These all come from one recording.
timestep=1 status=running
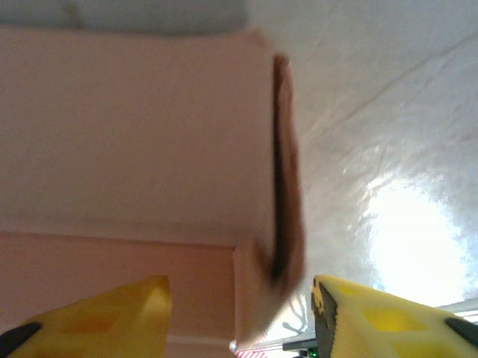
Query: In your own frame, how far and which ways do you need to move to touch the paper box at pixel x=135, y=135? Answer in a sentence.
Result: Relative to the jaws and in their own frame, the paper box at pixel x=135, y=135 is 2.7 cm left, 5.0 cm up and 0.5 cm forward.
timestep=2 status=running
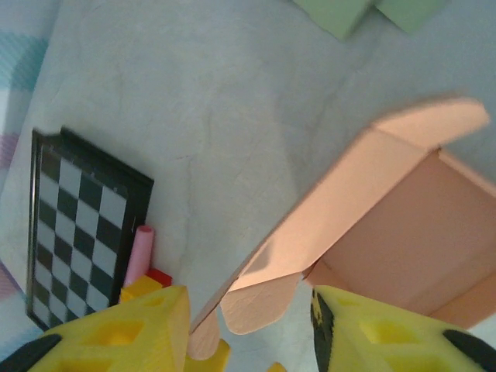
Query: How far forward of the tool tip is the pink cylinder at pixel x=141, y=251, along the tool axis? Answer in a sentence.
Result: The gripper's remaining advance to be level with the pink cylinder at pixel x=141, y=251 is 24.6 cm.
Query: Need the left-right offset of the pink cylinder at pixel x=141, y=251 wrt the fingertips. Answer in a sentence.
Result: The arm's lateral step to align the jaws with the pink cylinder at pixel x=141, y=251 is 13.5 cm left.
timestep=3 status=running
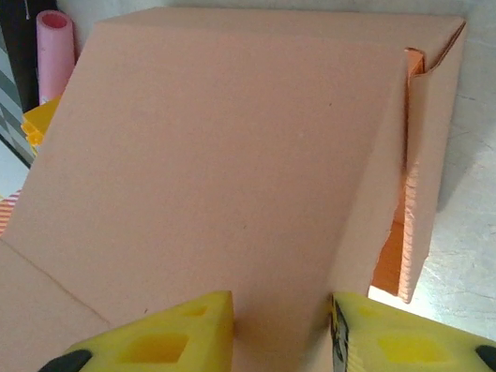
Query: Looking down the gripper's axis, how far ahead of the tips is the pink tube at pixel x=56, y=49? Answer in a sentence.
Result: Counting only the direction the gripper points, the pink tube at pixel x=56, y=49 is ahead of the jaw tips by 20.9 cm.
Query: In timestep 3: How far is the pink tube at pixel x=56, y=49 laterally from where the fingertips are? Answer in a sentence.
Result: The arm's lateral step to align the jaws with the pink tube at pixel x=56, y=49 is 16.2 cm left.
